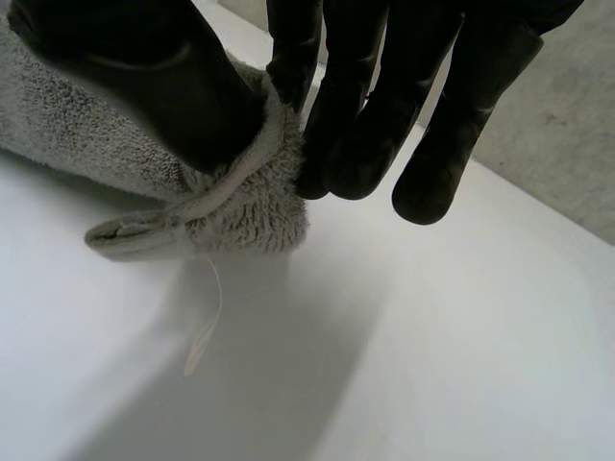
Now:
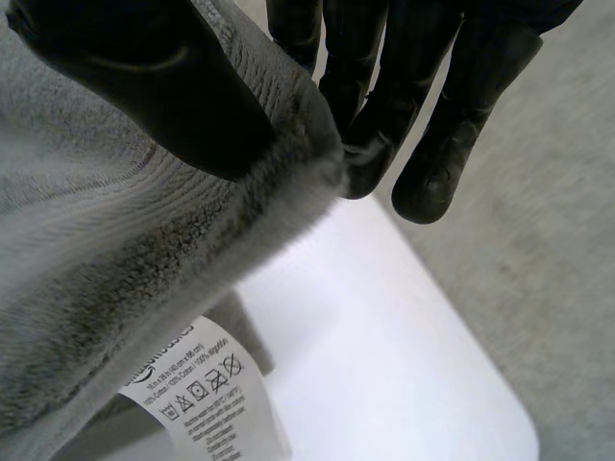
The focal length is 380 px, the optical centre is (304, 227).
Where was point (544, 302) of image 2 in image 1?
[605, 134]
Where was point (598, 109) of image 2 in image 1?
out of view
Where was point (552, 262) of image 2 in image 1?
[601, 89]
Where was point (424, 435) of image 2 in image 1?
[548, 303]
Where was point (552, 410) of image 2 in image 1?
out of view
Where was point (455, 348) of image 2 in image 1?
[531, 216]
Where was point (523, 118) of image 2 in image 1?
out of view
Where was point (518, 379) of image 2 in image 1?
[602, 224]
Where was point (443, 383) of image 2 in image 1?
[539, 251]
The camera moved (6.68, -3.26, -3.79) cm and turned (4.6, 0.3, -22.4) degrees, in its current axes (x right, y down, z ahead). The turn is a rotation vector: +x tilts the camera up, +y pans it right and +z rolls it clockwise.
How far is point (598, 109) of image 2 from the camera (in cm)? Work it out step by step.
Match in image 1: out of view, so can't triangulate
Depth ≈ 50.7 cm
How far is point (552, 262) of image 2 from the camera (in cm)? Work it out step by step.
Match in image 1: (601, 89)
Lens distortion: small
With the camera's turn undone = (601, 89) rotated by (-4.6, -0.3, 22.4) degrees = (618, 242)
Disparity in x = 618 - 552 = 66 px
Pixels from centre = 618 - 304 = 314 px
Depth = (focal length * move right - pixels from centre * move ahead) / disparity = (380 * 6.68 - 314 * (-3.79)) / 66 = (2538.4 - (-1190.06)) / 66 = 3728.46 / 66 = 56.5 cm
